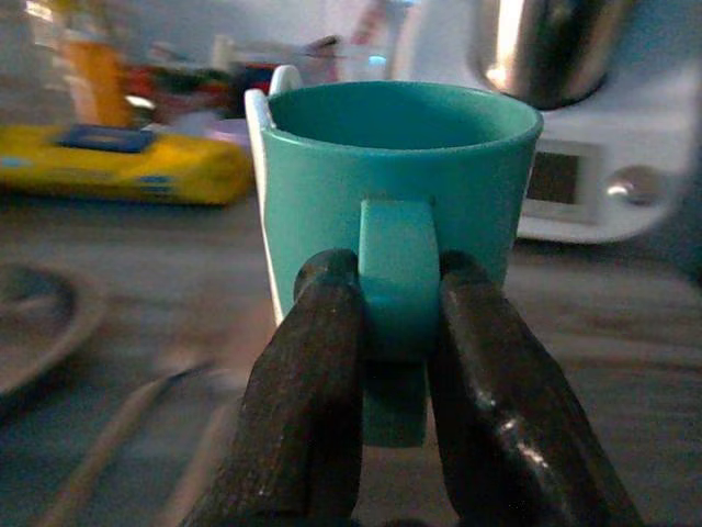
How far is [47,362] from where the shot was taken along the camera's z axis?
0.668 ft

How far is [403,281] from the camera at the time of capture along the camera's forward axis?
7.8 centimetres

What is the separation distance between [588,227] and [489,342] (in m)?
0.375

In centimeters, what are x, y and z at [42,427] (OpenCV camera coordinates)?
(-12.9, 7.2, 18.4)

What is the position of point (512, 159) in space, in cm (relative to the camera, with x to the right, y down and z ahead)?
(3.9, -2.3, 10.5)

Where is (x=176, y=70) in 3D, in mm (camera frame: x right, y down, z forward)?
(-235, -247, 595)

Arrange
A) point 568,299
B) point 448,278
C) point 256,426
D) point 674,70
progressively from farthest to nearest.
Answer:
point 674,70
point 568,299
point 448,278
point 256,426

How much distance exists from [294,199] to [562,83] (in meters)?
0.391

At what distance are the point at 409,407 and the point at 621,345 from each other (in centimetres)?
23.3

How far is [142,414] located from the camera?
19.1 cm

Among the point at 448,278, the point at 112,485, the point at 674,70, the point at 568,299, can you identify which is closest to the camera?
the point at 448,278

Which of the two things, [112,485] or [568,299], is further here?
[568,299]

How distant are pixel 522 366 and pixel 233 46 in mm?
714

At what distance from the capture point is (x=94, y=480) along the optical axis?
0.163 metres

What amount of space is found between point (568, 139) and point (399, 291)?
40.2cm

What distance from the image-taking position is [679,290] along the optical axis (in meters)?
0.337

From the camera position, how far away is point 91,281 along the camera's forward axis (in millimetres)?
261

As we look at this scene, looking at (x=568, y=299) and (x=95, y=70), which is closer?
(x=568, y=299)

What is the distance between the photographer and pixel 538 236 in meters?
0.395

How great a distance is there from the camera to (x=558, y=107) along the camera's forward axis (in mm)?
423

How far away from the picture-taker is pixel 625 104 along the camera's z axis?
403mm

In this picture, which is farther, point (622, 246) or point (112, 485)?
point (622, 246)

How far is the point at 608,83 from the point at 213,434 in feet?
1.450
